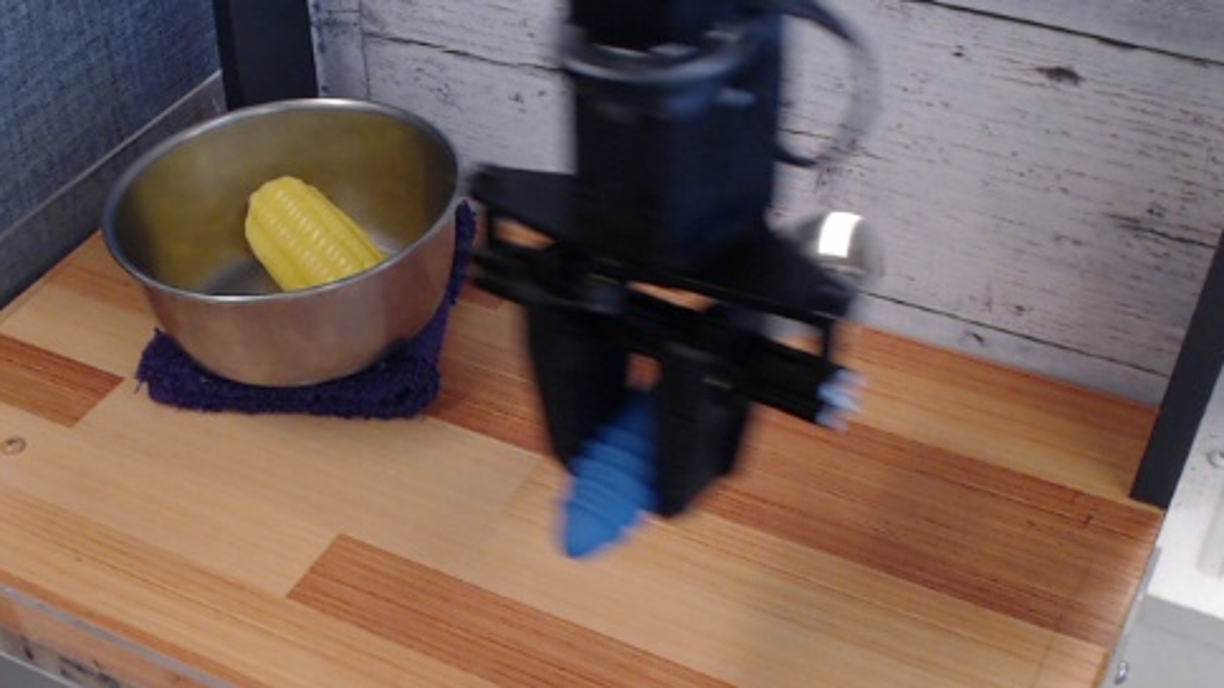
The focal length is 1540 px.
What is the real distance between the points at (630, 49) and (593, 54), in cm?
0.8
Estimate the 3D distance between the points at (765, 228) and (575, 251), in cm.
4.5
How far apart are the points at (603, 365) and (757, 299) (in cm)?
6.3
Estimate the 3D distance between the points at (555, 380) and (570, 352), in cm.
0.8
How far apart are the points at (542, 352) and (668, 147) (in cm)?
6.8
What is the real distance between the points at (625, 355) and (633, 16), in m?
0.099
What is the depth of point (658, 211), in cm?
32.3
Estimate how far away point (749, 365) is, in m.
0.336
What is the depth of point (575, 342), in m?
0.363
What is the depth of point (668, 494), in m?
0.362
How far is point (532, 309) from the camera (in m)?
0.359
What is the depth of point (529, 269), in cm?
36.1
